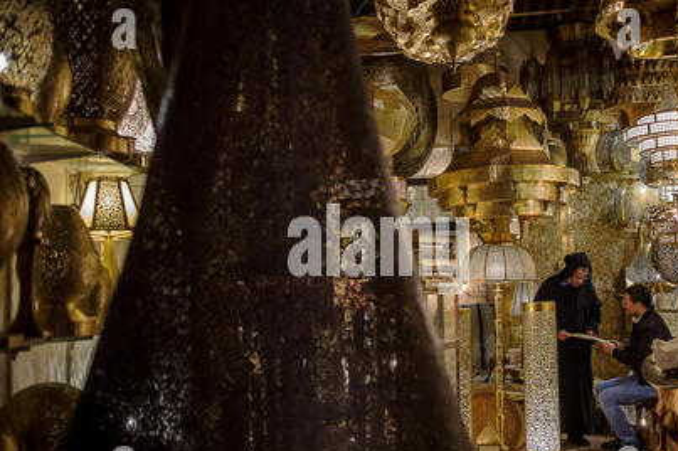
Quick check: width of the dome-shaped lamp at (110,216), in m?
=> Approximately 0.24 metres.
What depth would a depth sensor at the camera report for the dome-shaped lamp at (110,216), in m?
=> The camera is 4.47 metres from the dome-shaped lamp at (110,216).
What is the real-world size of the dome-shaped lamp at (110,216) at its longest, in m?
=> I make the dome-shaped lamp at (110,216) about 0.46 metres.
